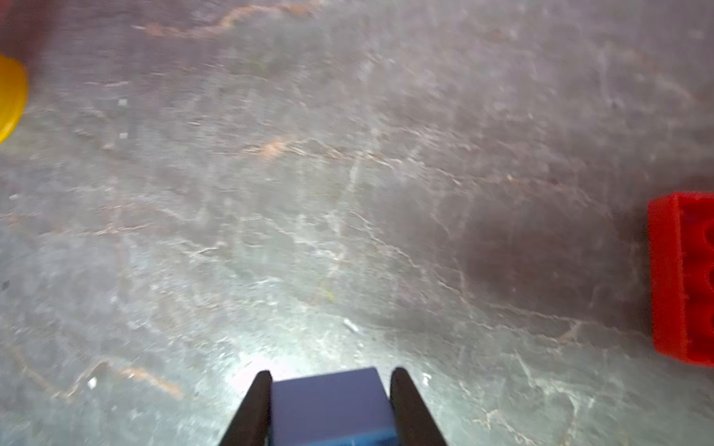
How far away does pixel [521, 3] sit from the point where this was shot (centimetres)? Around 18.8 centimetres
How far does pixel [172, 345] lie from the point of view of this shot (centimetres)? Around 21.5 centimetres
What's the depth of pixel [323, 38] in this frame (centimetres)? Around 21.6 centimetres
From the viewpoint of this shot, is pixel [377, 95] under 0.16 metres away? Nope
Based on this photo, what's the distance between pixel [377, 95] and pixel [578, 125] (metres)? Around 0.110 metres
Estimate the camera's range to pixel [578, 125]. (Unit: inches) Around 6.8 inches
